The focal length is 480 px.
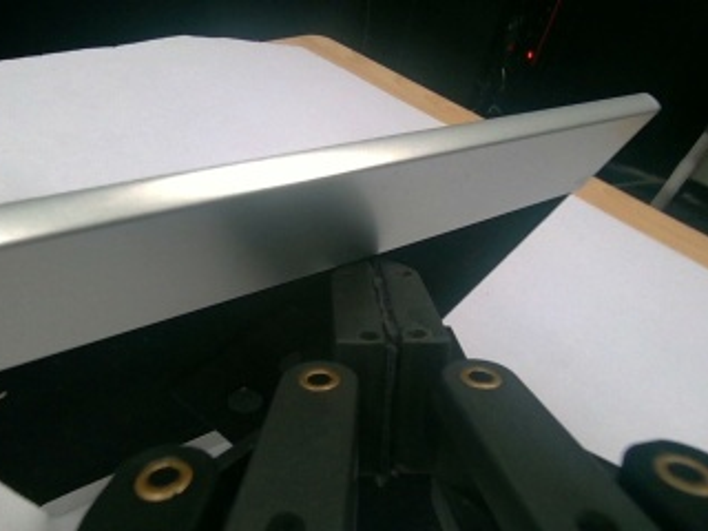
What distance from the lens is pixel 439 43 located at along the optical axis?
1507 mm

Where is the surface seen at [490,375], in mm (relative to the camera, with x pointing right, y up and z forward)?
(20, -16, 72)

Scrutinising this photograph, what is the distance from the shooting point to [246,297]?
0.300ft

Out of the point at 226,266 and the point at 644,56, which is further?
the point at 644,56

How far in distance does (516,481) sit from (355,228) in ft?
0.165

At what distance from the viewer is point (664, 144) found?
151.9cm

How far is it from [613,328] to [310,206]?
0.267 meters

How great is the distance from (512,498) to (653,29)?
1.759 meters

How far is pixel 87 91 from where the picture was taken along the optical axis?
14.48 inches

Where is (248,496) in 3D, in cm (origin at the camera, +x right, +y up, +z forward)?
(-1.1, -2.4, 5.0)

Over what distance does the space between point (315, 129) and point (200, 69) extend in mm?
137

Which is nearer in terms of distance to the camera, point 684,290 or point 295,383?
point 295,383

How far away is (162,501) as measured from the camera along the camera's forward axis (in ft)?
0.164

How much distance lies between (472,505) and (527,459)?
0.052ft

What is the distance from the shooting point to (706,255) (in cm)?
38.9

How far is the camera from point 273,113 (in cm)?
39.8

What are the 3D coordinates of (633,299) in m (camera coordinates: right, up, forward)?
(0.175, -0.021, 0.310)

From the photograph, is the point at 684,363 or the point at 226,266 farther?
the point at 684,363

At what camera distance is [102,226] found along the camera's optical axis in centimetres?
6.7

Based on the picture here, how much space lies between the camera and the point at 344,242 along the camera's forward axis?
9.2cm

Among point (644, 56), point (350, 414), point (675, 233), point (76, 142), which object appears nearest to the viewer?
point (350, 414)

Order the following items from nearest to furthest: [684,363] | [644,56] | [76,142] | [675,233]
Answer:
1. [684,363]
2. [76,142]
3. [675,233]
4. [644,56]

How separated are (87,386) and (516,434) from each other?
91 mm
